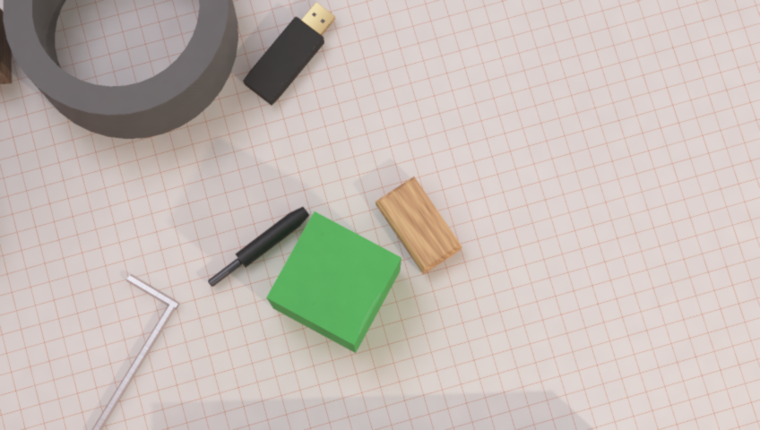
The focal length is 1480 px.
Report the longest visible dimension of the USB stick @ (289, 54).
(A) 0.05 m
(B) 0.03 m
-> (A)
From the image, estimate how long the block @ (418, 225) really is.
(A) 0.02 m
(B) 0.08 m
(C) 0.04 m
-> (C)
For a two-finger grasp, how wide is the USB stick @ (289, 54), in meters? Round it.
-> 0.02 m
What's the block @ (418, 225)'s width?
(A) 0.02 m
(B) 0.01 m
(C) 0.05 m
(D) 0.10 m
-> (A)
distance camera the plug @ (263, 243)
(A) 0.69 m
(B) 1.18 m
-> (A)
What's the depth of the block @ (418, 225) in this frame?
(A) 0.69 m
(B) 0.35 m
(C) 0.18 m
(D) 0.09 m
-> (A)
